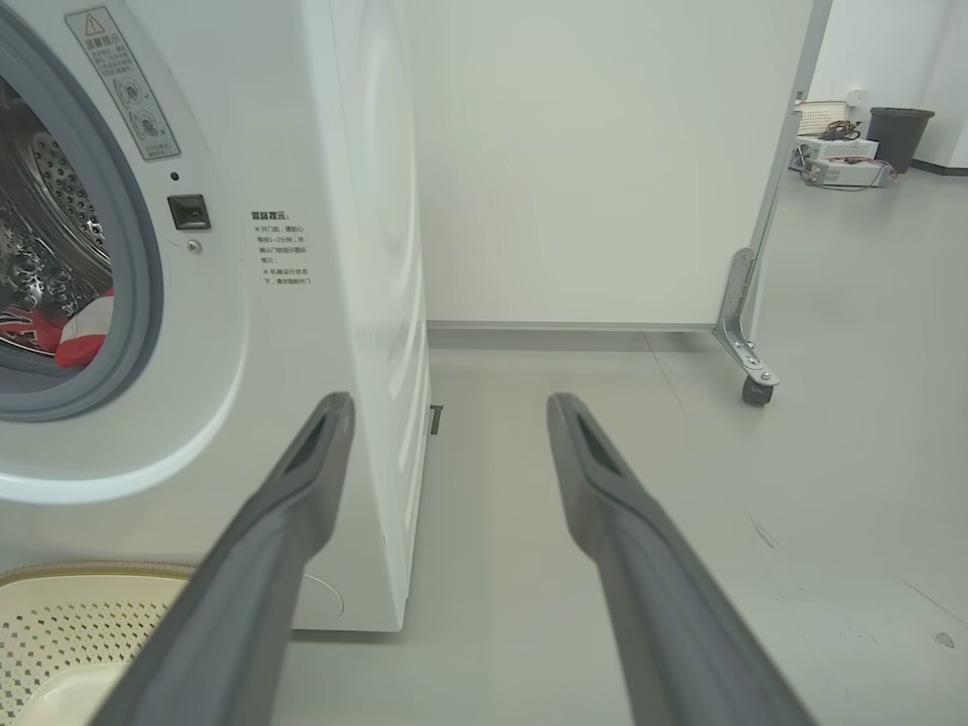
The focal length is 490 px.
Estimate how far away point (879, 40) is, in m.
2.619
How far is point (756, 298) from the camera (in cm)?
93.4
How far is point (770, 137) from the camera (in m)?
0.778
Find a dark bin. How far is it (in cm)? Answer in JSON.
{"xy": [897, 136], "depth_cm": 257.2}
